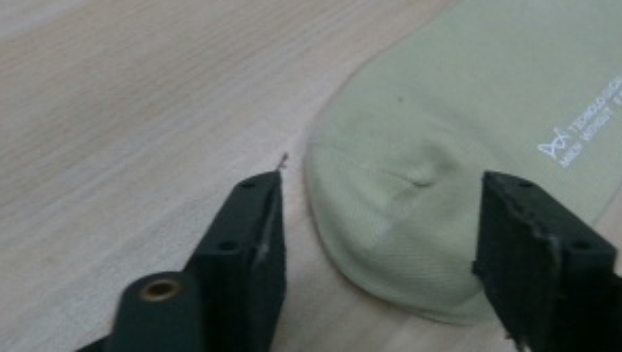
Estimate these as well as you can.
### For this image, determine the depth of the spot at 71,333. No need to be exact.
4 in.

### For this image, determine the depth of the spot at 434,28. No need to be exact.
6 in.

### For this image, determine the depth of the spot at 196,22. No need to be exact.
6 in.

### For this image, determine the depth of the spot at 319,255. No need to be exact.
4 in.

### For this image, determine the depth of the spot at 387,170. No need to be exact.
4 in.

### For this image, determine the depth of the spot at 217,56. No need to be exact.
5 in.

